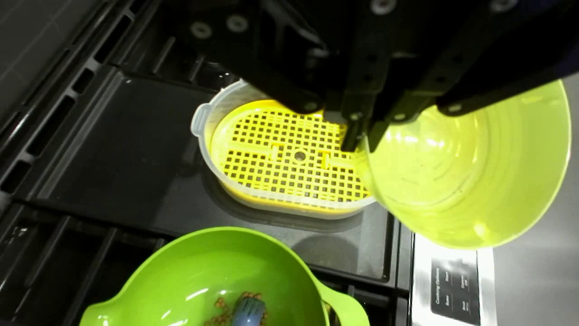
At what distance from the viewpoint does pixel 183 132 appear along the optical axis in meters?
0.390

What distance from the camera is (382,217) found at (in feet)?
1.168

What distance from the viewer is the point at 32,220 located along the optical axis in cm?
33.2
